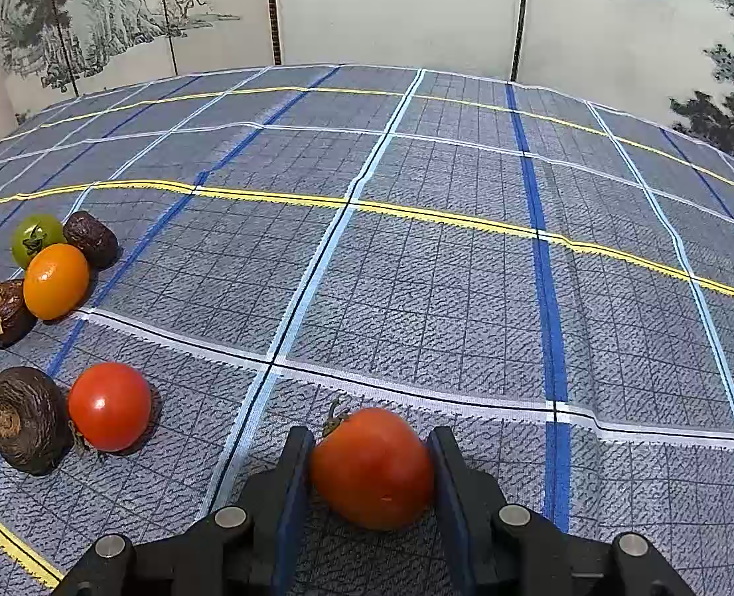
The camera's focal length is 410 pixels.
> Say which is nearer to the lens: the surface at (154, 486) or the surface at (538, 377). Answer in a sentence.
Of the surface at (154, 486) and the surface at (538, 377), nearest the camera position is the surface at (154, 486).
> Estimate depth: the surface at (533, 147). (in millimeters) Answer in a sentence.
The camera sees the surface at (533, 147) at a depth of 288 mm.
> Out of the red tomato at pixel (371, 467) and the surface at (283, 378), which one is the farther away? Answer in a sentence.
As for the red tomato at pixel (371, 467) and the surface at (283, 378), the farther away is the surface at (283, 378).
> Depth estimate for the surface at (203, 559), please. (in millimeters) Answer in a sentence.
Along the camera's viewing axis, the surface at (203, 559) is 58 mm out.
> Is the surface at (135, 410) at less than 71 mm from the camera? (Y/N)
N.
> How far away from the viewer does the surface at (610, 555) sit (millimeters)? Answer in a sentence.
In this image, the depth of the surface at (610, 555) is roughly 58 mm.
